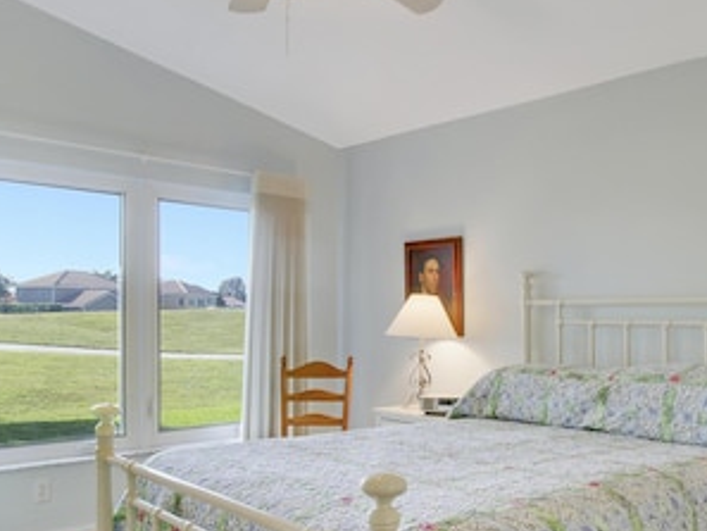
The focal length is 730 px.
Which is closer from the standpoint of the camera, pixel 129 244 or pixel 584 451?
pixel 584 451

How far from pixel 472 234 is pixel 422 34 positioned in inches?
47.3

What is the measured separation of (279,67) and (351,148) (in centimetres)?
106

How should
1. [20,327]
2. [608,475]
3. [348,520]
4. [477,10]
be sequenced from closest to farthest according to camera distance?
[348,520], [608,475], [477,10], [20,327]

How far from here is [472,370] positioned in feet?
13.8

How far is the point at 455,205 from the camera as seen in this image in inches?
173

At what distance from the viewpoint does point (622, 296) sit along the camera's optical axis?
3435 millimetres

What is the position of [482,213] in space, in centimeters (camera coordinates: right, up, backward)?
(77, 30, -424)

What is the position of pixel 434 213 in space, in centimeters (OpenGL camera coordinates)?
(53, 32, -455)

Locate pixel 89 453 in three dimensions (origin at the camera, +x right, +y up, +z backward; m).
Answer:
(-1.45, -1.07, -4.25)

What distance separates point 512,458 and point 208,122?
3117mm

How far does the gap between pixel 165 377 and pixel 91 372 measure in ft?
1.34

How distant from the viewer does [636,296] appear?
3.37 meters

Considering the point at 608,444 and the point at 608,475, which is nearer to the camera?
the point at 608,475

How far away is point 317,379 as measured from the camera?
4.83 meters

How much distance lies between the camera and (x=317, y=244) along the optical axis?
5143 millimetres

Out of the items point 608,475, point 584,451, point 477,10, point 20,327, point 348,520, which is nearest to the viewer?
point 348,520

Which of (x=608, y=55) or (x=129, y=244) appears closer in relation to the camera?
(x=608, y=55)

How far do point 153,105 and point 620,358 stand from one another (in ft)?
9.84

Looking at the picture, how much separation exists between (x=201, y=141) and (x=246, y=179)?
360 millimetres

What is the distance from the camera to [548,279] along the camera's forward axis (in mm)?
3824

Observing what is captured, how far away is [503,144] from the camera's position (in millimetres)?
4144

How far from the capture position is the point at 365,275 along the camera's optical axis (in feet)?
16.7
